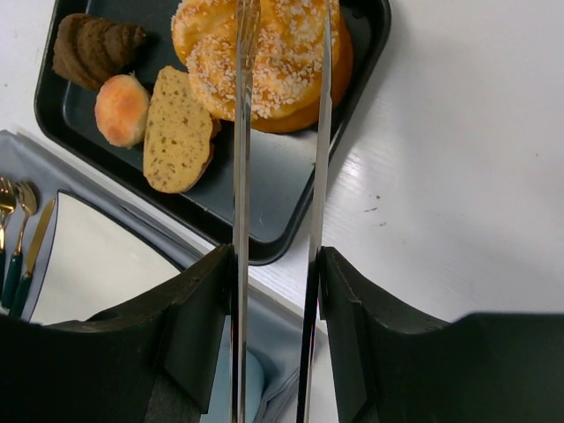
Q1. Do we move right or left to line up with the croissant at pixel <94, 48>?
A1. left

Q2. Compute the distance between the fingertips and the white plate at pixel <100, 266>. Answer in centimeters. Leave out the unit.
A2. 31.1

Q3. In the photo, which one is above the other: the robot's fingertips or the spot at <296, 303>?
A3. the robot's fingertips

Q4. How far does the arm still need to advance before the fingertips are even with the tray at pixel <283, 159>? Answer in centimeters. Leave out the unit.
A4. 14.7

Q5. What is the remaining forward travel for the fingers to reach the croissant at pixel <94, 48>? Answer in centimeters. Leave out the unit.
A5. 23.9

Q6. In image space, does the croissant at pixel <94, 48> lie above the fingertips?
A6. yes

